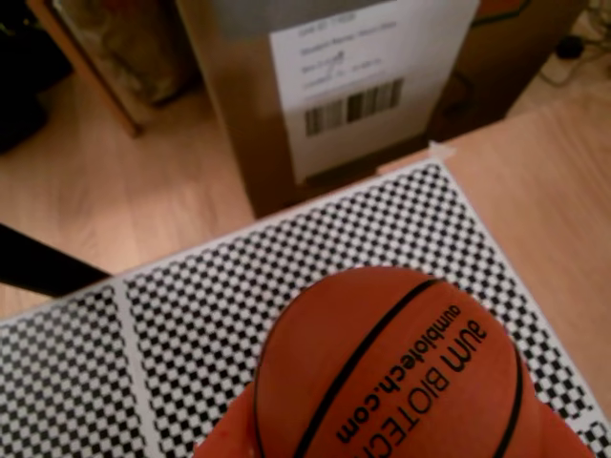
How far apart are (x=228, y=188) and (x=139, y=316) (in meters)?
0.614

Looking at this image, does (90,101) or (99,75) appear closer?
(99,75)

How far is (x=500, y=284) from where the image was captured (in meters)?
0.246

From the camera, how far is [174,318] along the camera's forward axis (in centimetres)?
24.4

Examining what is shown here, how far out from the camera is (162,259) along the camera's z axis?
260mm

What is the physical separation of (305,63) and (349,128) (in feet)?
0.473

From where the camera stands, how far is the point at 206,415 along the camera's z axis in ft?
0.728

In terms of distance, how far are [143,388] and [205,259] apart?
98 mm

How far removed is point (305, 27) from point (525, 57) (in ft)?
1.193

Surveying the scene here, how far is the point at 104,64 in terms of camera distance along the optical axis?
2.542ft

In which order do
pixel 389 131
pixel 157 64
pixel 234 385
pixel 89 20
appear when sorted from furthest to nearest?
pixel 157 64 → pixel 89 20 → pixel 389 131 → pixel 234 385

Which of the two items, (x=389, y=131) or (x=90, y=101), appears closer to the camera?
(x=389, y=131)

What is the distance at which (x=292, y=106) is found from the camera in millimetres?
364

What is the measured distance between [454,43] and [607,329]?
1.059 feet

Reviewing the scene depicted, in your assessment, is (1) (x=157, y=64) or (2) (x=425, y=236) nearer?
(2) (x=425, y=236)

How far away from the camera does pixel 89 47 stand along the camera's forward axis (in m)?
0.723

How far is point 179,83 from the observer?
2.889ft

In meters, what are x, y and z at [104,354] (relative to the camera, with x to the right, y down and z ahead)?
(-0.142, 0.086, 0.236)

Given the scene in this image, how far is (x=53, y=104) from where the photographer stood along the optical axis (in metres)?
0.941

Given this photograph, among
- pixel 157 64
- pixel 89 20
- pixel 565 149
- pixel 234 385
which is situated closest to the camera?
pixel 234 385

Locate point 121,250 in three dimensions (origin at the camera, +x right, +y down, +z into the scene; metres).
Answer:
(-0.427, 0.038, 0.780)

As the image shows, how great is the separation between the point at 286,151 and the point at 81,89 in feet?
2.845

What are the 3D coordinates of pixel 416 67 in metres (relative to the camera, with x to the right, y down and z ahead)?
(0.132, -0.195, 0.389)
